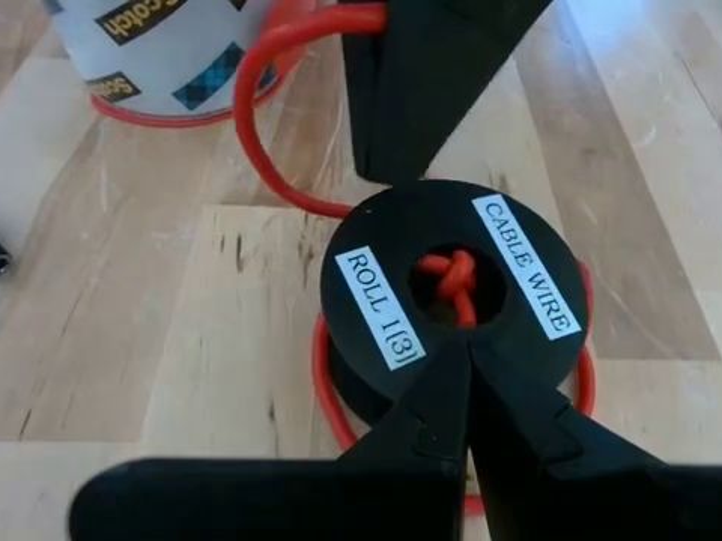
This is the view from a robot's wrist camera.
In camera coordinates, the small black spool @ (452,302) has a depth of 12.7 cm.
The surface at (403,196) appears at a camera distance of 13.4 cm.
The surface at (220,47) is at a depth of 18.2 cm.
